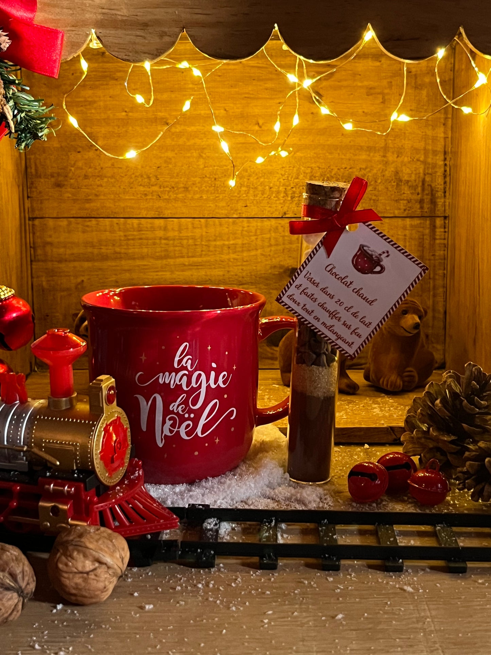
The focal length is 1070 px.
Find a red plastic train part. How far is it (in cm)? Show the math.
Pixel: (134, 506)
Edge pixels: (108, 490), (172, 529)
Span in the image = √((172 - 108)² + (529 - 490)²) = 75 px
Actual span ≈ 3.5 cm
Distance from the camera = focal length × actual span / span in the image = 1070 × 3.5 / 75 = 49.9 cm
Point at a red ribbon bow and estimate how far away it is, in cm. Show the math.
Pixel: (335, 217)
Edge pixels: (291, 234), (366, 190)
Span in the image = √((366 - 291)² + (234 - 190)²) = 87 px
Actual span ≈ 4.3 cm
Distance from the camera = focal length × actual span / span in the image = 1070 × 4.3 / 87 = 52.9 cm
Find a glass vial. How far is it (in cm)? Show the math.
Pixel: (313, 373)
Edge pixels: (308, 481), (321, 182)
Span in the image = √((321 - 308)² + (481 - 182)²) = 299 px
Actual span ≈ 15.5 cm
Distance from the camera = focal length × actual span / span in the image = 1070 × 15.5 / 299 = 55.5 cm
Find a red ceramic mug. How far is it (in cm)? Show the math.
Pixel: (183, 372)
Edge pixels: (146, 287), (226, 470)
Span in the image = √((226 - 146)² + (470 - 287)²) = 200 px
Actual span ≈ 10.1 cm
Distance from the camera = focal length × actual span / span in the image = 1070 × 10.1 / 200 = 54.0 cm
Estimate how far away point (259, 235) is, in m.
0.768
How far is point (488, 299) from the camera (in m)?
0.660
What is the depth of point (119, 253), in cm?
76.8
